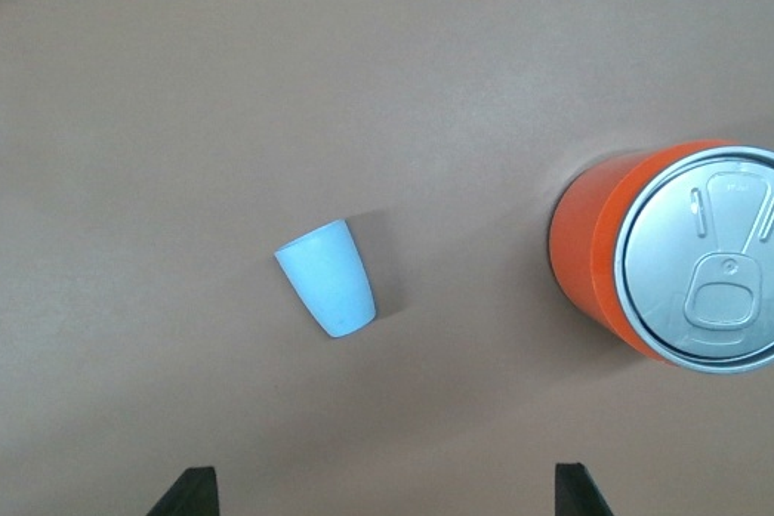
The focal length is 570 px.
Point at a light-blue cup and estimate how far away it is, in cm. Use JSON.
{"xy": [321, 262], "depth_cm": 56.2}
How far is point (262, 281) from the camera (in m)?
0.631
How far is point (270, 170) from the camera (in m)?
0.614
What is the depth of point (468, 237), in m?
0.618
